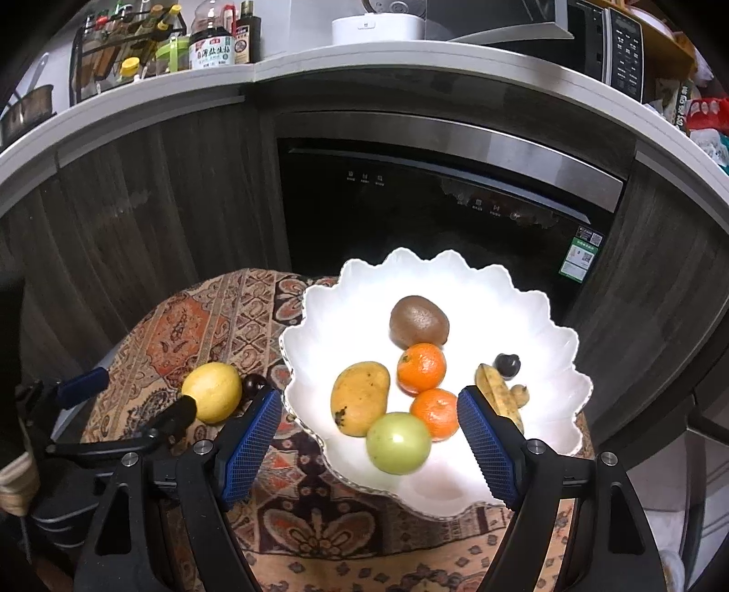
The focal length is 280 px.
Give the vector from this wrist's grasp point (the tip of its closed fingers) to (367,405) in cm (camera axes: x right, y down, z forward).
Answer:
(-0.2, 3.6, 8.4)

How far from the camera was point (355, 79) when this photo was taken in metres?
0.320

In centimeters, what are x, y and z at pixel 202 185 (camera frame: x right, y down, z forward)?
(-29.8, -23.0, 40.3)

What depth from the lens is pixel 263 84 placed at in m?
0.372

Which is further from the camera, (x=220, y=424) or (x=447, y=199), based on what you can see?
(x=447, y=199)

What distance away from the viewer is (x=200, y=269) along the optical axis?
0.475m

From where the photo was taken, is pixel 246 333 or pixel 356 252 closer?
pixel 246 333

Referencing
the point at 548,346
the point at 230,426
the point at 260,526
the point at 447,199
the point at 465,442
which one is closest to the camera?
the point at 230,426

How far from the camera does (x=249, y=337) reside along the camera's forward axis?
0.313m

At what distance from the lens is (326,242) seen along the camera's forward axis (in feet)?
1.842

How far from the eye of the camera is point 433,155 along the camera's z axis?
0.357 meters

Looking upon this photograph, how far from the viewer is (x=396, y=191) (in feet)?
1.377

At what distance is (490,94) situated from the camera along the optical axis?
0.255m

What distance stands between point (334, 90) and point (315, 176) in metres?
0.169

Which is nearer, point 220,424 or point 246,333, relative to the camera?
point 220,424

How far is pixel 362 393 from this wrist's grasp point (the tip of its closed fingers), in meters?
0.094

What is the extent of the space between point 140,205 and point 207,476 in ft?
1.479

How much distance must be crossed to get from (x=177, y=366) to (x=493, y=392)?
1.124 ft

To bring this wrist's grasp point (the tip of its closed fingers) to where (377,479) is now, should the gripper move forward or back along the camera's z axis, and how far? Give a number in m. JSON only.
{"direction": "forward", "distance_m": 0.041}

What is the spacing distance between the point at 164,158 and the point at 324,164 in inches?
11.15

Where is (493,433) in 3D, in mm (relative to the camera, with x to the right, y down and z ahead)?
(41, 40, 80)

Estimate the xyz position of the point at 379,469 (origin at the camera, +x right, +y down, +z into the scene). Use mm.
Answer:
(8, 116, 186)

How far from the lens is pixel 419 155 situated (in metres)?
0.366

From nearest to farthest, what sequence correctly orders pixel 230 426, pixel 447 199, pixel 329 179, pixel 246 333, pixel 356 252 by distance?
1. pixel 230 426
2. pixel 246 333
3. pixel 447 199
4. pixel 329 179
5. pixel 356 252

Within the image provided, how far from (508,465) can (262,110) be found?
2.031ft

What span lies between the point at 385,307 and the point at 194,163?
40.9 cm

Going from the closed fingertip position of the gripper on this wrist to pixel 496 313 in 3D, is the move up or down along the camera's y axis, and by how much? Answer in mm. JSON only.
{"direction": "up", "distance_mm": 36}
